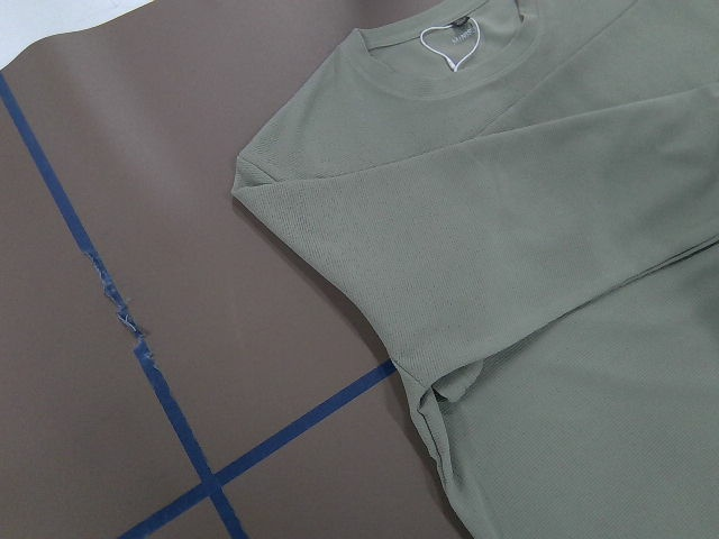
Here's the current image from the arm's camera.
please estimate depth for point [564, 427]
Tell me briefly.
14.9 inches.

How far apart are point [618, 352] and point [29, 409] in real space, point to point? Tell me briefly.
About 17.0 inches.

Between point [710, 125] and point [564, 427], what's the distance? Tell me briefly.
Close to 11.9 inches.

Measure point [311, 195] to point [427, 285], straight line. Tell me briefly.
Somewhere around 4.6 inches.

